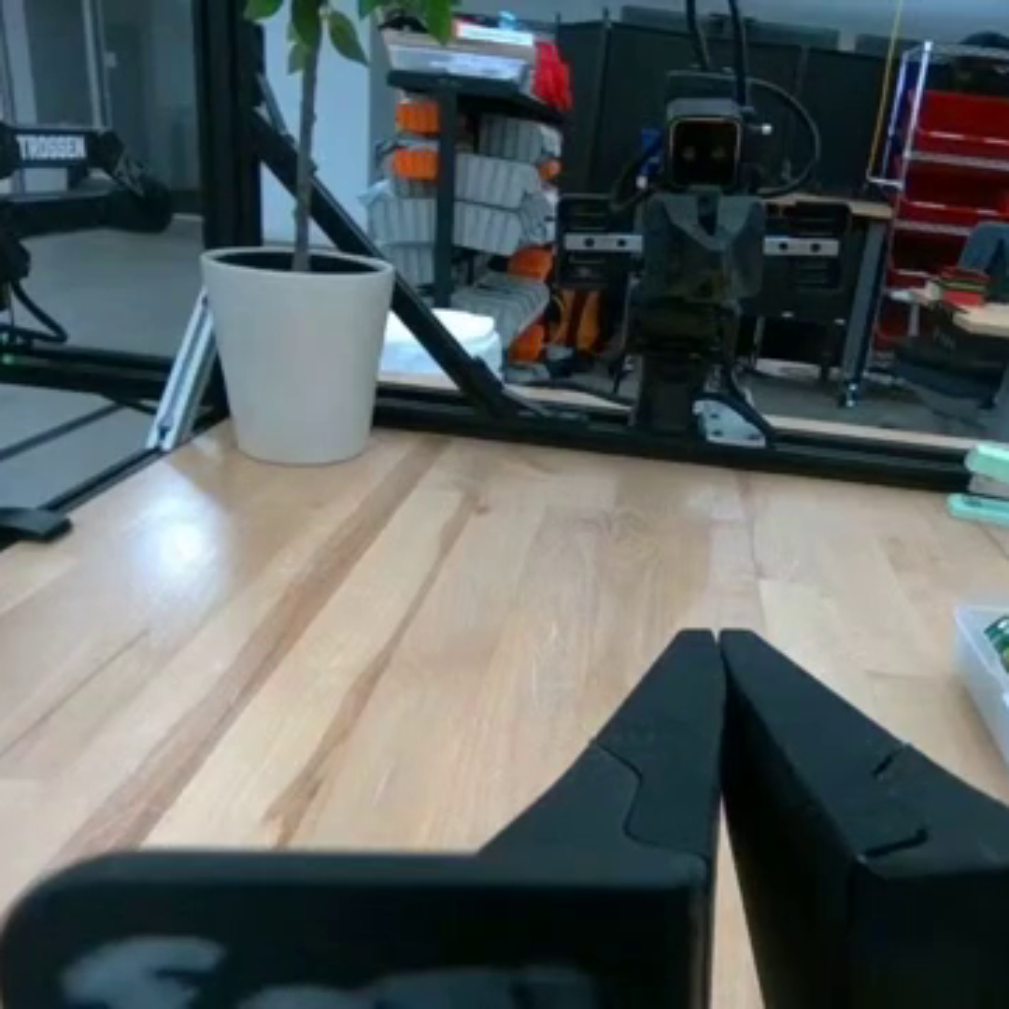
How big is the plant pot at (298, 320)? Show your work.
Real size ≈ 13.3 cm
Edges: (298, 276), (298, 463)
Size in pixels = 463 − 276 = 187 px
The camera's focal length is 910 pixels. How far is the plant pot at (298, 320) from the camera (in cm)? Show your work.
Distance = focal length × real size ÷ size in pixels = 910 × 13.3 ÷ 187 = 64.7 cm
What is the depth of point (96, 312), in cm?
371.6
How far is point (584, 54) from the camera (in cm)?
356.5
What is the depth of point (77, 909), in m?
0.035
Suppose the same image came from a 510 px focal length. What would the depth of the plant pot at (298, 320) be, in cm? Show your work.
Distance = focal length × real size ÷ size in pixels = 510 × 13.3 ÷ 187 = 36.3 cm
